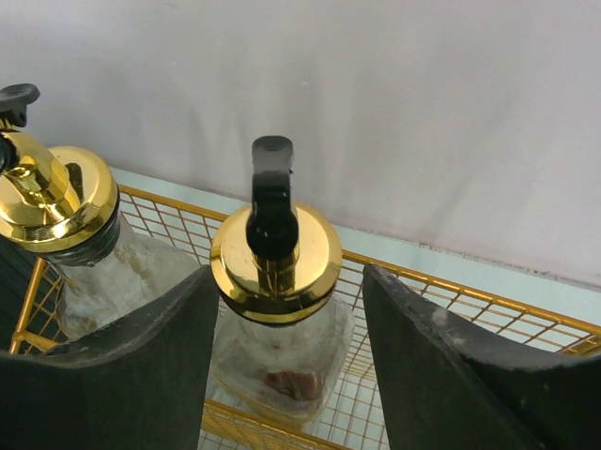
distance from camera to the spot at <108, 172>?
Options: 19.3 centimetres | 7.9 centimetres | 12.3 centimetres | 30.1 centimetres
12.3 centimetres
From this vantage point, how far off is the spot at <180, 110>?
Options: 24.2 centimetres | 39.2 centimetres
39.2 centimetres
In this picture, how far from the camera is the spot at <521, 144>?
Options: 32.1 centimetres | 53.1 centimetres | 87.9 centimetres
32.1 centimetres
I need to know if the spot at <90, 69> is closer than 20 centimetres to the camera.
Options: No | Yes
No
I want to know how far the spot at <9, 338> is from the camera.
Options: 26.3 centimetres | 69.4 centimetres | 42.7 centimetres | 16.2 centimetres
26.3 centimetres
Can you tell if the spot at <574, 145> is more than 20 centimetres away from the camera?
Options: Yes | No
Yes
